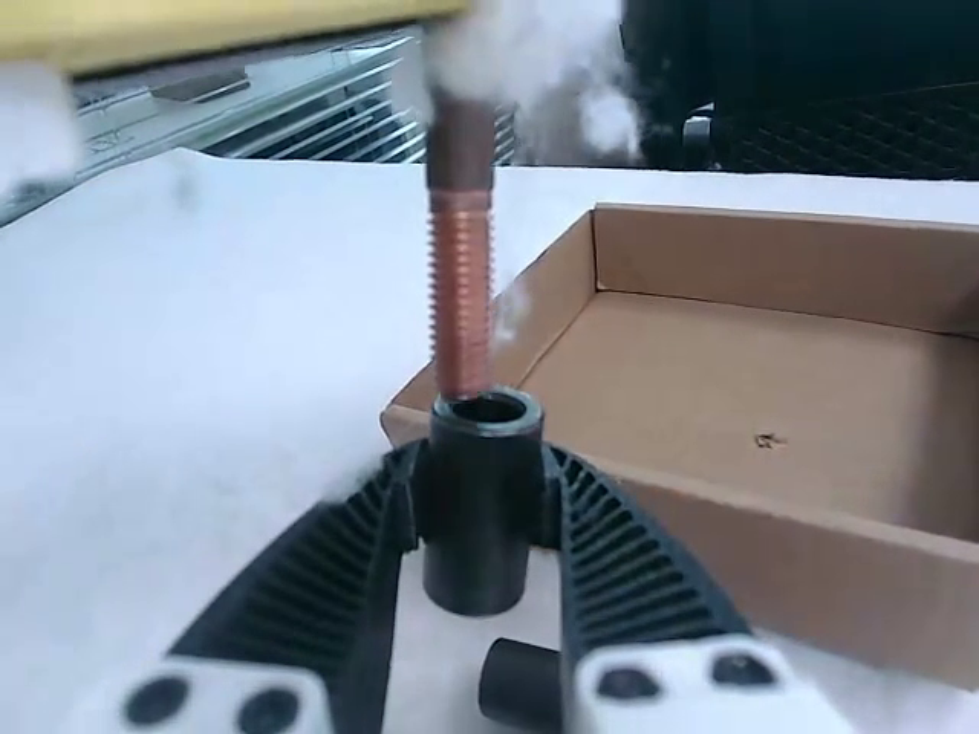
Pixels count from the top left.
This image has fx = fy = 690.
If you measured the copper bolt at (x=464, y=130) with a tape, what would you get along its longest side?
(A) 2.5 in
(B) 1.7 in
(B) 1.7 in
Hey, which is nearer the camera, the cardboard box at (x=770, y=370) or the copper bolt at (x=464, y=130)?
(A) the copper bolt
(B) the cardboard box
(A) the copper bolt
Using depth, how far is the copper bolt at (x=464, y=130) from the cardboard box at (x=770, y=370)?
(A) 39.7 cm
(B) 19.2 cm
(B) 19.2 cm
